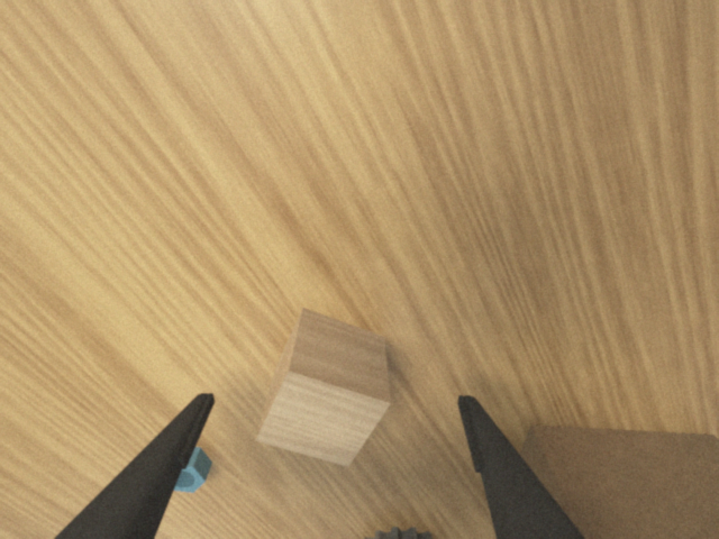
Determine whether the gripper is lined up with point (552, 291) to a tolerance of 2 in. no
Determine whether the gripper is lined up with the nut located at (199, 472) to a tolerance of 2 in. no
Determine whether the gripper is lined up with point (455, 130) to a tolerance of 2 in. no
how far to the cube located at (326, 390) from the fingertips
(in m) around 0.017 m
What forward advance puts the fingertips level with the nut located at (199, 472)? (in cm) around 1.3 cm
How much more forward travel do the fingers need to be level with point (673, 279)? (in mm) around 26 mm
